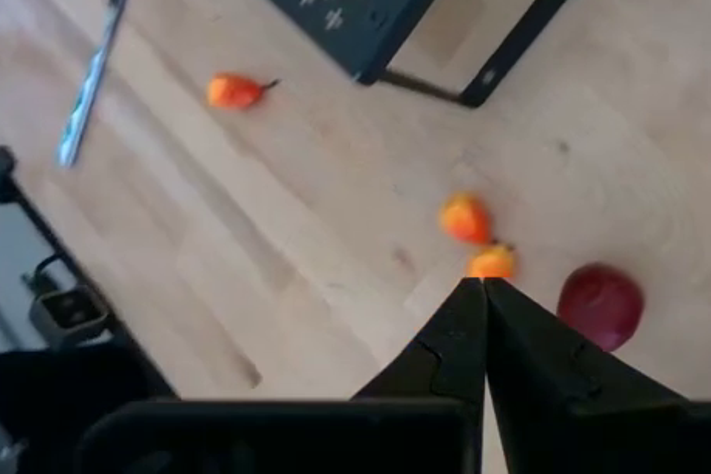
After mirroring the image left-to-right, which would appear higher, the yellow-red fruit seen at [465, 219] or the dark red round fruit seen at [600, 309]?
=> the yellow-red fruit
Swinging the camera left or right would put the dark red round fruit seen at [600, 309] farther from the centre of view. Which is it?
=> left
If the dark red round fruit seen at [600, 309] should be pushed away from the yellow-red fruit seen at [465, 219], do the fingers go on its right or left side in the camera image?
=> left
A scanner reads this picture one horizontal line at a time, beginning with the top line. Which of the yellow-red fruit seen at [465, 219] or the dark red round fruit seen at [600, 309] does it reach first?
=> the yellow-red fruit
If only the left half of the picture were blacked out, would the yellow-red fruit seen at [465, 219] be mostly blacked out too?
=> no
